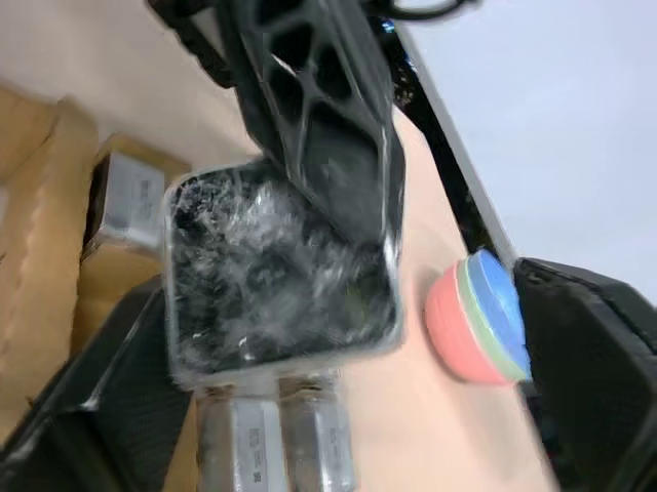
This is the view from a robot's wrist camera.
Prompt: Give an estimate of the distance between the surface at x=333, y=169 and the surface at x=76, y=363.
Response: approx. 53 mm

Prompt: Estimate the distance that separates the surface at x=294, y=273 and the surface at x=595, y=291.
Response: approx. 55 mm

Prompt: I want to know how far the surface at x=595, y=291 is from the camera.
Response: approx. 72 mm

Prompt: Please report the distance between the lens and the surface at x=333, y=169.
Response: approx. 74 mm

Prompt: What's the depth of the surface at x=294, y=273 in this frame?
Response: approx. 76 mm

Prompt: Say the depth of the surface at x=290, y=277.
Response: approx. 76 mm

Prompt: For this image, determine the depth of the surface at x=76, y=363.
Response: approx. 62 mm

